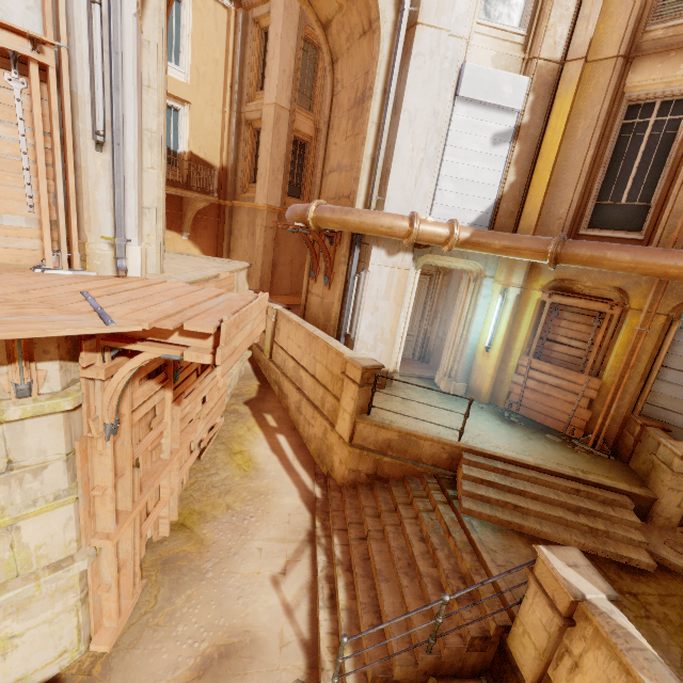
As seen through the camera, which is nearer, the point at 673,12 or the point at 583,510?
the point at 583,510

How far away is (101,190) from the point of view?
4906 millimetres

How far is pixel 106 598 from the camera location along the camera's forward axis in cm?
472

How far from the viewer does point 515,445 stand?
285 inches

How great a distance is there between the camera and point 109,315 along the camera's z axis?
3348 millimetres

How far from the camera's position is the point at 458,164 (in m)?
7.81

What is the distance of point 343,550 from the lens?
634cm

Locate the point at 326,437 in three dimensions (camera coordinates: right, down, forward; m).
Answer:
(-0.39, 2.38, 8.52)

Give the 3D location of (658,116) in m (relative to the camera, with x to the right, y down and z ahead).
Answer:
(6.39, -4.52, 6.88)

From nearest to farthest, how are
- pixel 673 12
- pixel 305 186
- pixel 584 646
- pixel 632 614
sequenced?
1. pixel 584 646
2. pixel 632 614
3. pixel 673 12
4. pixel 305 186

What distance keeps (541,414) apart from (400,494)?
4.16 metres

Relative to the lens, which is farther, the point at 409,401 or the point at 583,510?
the point at 409,401

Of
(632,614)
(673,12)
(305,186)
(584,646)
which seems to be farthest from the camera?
(305,186)

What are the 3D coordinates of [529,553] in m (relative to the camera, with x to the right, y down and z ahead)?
(2.97, 3.34, 5.38)

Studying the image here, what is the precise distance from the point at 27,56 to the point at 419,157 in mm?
6538

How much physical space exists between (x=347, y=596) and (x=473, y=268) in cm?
751

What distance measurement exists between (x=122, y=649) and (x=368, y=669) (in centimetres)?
347

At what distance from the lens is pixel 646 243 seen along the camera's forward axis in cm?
695

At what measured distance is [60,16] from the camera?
413cm

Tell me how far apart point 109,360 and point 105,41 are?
422 centimetres

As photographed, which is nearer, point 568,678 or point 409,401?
point 568,678

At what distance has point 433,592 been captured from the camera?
5047 millimetres

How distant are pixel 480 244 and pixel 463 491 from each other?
16.8 ft
